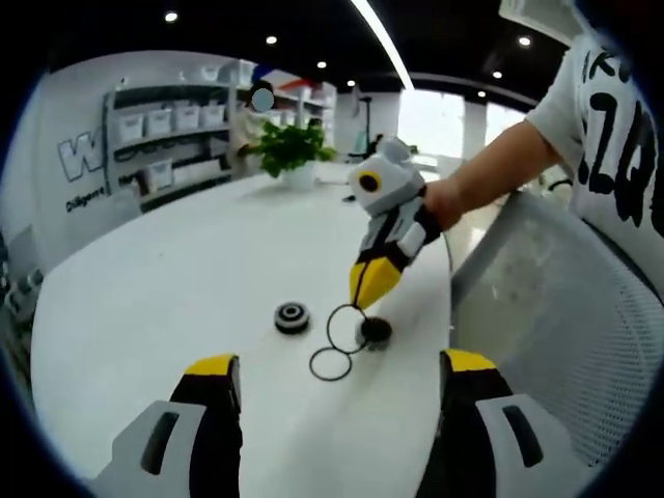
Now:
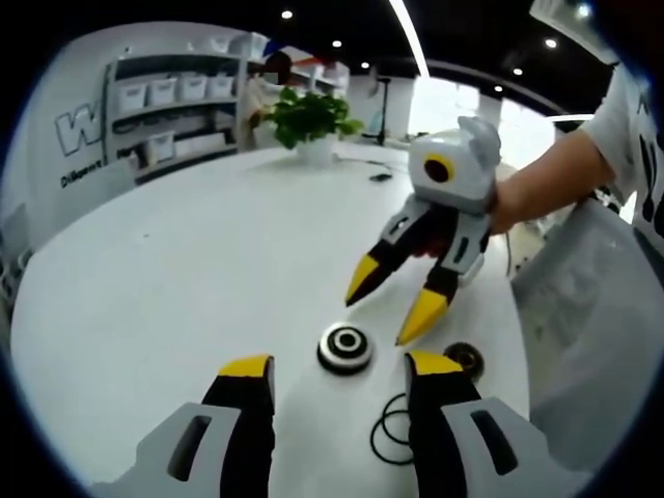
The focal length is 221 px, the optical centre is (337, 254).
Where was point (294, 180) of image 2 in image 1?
[278, 205]
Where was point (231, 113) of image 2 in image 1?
[225, 140]
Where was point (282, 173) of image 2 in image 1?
[269, 200]
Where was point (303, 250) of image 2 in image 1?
[276, 260]
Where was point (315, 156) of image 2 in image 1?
[298, 182]
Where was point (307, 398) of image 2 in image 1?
[265, 347]
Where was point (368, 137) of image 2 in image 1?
[355, 156]
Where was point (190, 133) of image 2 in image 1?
[187, 160]
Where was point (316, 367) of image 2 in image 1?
[274, 330]
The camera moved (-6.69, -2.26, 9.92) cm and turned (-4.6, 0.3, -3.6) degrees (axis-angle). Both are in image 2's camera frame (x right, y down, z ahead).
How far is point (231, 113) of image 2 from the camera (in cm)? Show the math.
Same point in image 1: (225, 140)
Lens distortion: too large to triangulate
Depth: about 207.8 cm
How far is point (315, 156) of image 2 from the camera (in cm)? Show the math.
Same point in image 1: (298, 182)
Lens distortion: too large to triangulate
Depth: about 73.8 cm
